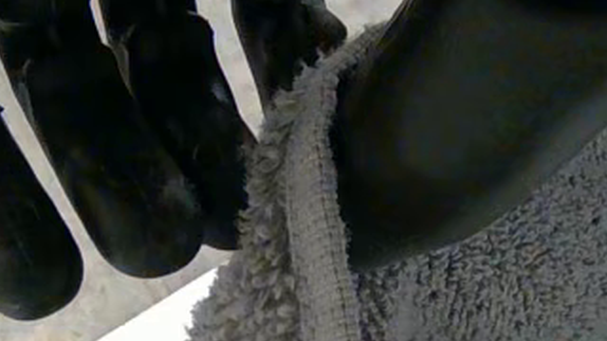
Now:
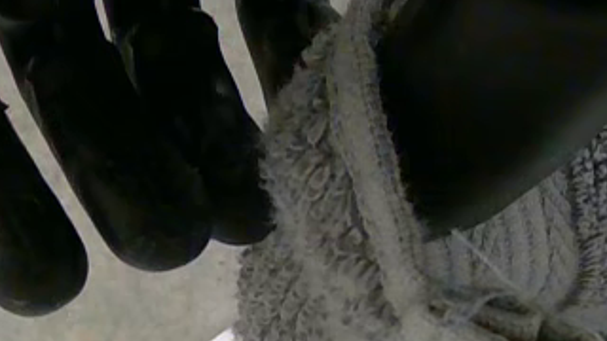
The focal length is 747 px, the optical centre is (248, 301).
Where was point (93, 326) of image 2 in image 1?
out of view
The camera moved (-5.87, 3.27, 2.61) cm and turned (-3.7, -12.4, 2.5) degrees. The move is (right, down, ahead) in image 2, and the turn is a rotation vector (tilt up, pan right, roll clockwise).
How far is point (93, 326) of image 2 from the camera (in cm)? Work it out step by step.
In image 1: out of view, so can't triangulate
Depth by eye ≈ 61.6 cm
